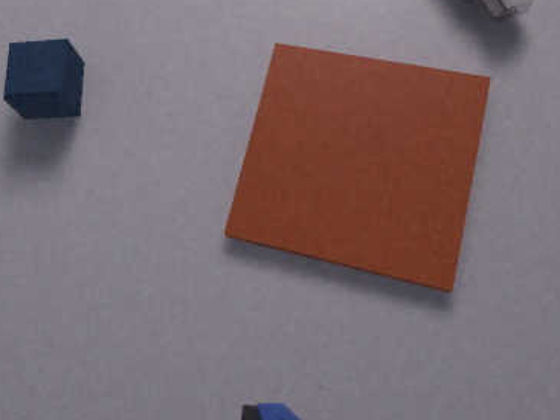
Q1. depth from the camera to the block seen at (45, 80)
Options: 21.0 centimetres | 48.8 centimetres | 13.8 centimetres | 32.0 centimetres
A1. 21.0 centimetres

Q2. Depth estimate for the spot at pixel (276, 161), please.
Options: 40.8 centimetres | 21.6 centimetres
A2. 21.6 centimetres

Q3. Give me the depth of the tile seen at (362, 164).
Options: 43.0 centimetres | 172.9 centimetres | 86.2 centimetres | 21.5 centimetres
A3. 21.5 centimetres

